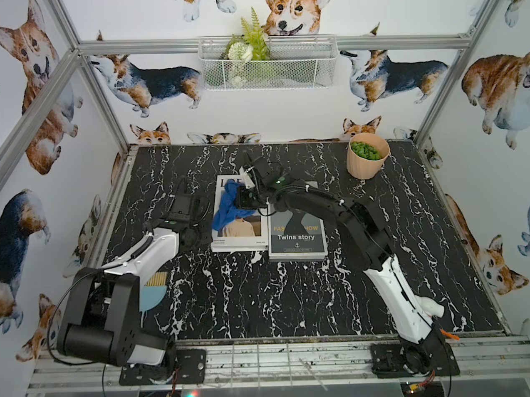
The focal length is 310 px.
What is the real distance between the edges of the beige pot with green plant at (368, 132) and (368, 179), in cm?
17.0
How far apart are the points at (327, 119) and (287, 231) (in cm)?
49.3
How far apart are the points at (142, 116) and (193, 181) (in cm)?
31.4
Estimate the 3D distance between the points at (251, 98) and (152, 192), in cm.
48.6
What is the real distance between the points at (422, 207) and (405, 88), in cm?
42.2
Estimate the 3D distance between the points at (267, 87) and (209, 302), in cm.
63.7
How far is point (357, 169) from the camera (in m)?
1.081
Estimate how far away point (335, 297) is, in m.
0.863
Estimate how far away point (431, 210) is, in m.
1.040
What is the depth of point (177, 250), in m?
0.642
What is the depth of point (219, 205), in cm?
99.7
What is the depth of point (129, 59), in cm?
99.0
